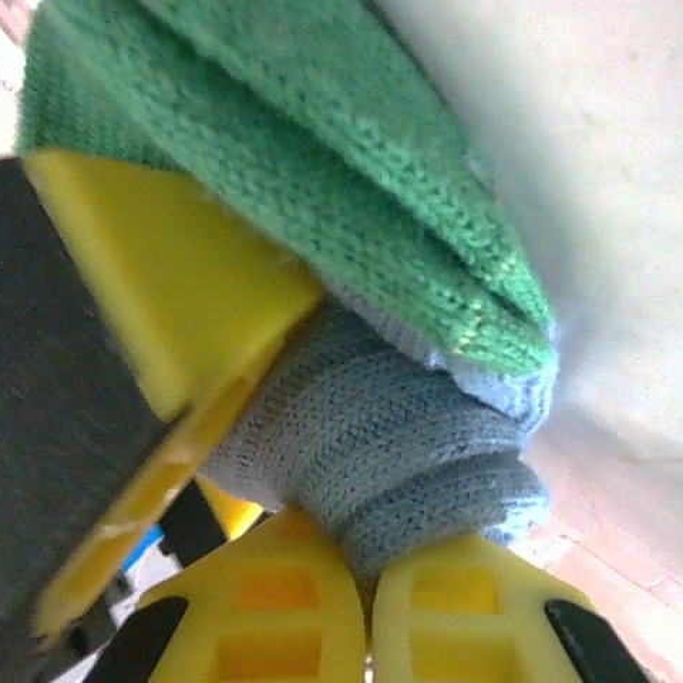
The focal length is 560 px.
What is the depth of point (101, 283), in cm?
5.9
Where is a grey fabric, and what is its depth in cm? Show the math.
Location: (353, 434)
Edge pixels: (272, 372), (519, 535)
Size in pixels = √((519 - 272)² + (535 - 372)²) = 296 px
Real size ≈ 4.1 cm
Depth = focal length · real size / size in pixels = 560 · 4.1 / 296 = 7.8 cm
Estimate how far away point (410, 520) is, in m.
0.070
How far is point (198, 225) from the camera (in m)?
0.070
